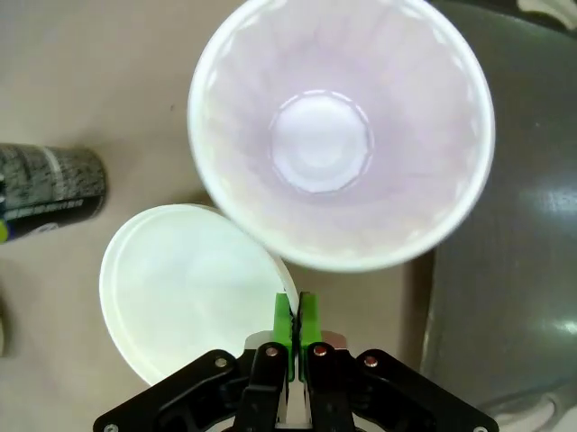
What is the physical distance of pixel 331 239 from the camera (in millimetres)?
107

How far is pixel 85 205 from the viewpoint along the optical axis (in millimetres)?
173

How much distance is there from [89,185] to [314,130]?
143 millimetres

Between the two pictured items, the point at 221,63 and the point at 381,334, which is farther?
the point at 381,334

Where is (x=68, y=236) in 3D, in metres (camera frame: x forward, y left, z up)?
(0.205, 0.168, -0.010)

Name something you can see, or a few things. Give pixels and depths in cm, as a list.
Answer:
- Pepsi can (45,189): 13.0 cm
- white bowl (180,288): 18.3 cm

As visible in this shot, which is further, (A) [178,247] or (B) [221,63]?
(A) [178,247]

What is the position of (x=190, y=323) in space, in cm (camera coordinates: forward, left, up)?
(18.7, 6.3, -6.2)

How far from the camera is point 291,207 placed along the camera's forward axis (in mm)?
123

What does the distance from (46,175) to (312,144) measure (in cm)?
15.0

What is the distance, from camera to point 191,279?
18.3cm

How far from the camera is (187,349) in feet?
0.614

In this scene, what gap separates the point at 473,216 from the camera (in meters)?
0.201

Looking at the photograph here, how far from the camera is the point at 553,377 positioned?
0.226m

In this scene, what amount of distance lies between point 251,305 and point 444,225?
4.79 inches

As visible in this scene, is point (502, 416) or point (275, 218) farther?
point (502, 416)

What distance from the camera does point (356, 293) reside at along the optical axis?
212mm

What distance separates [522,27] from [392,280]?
22.5 centimetres
